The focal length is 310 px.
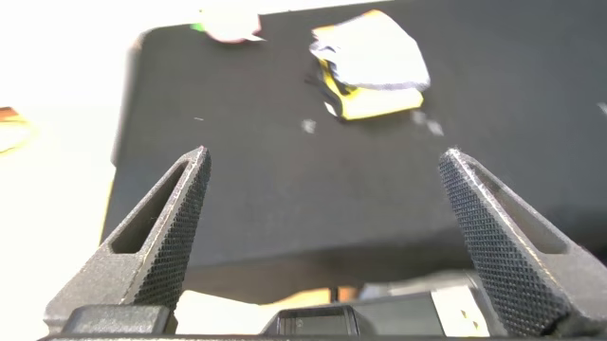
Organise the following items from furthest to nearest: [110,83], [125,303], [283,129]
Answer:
[110,83] > [283,129] > [125,303]

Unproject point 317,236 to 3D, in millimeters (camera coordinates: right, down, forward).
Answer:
(30, 102, 467)

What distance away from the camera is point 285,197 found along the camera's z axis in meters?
0.503

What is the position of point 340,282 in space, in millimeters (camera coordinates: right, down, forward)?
(74, 195, 524)

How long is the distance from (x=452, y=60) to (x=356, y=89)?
0.240 metres

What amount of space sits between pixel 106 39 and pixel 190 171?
0.696 metres

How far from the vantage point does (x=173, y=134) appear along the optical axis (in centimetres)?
58.3

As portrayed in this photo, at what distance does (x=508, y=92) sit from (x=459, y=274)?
364mm

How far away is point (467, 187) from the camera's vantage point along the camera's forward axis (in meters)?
0.099

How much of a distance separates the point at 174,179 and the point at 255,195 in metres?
0.409

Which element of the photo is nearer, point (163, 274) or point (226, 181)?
point (163, 274)

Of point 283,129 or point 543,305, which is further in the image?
point 283,129

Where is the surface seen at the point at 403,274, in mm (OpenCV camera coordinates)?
(181, 179, 521)

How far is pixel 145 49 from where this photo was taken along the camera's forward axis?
724mm

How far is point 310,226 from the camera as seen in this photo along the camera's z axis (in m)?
0.475

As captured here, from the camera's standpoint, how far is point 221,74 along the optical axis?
2.177 ft

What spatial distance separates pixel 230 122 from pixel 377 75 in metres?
0.287

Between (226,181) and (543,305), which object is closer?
(543,305)

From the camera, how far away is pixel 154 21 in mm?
746

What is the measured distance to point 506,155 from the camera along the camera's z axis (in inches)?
20.56

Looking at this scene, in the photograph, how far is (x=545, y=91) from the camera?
58.9 centimetres

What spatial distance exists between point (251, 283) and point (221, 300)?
80 millimetres

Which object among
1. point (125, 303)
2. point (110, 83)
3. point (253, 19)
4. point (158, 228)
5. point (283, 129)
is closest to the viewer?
point (125, 303)
